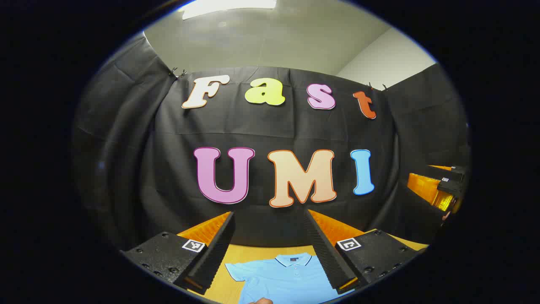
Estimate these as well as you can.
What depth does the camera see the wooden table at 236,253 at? The camera sees the wooden table at 236,253 at a depth of 0.49 m.
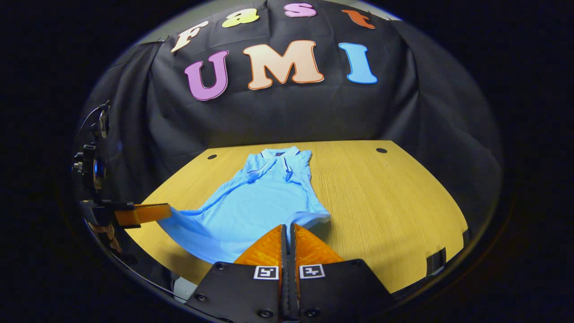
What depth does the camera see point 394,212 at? The camera sees point 394,212 at a depth of 0.27 m.
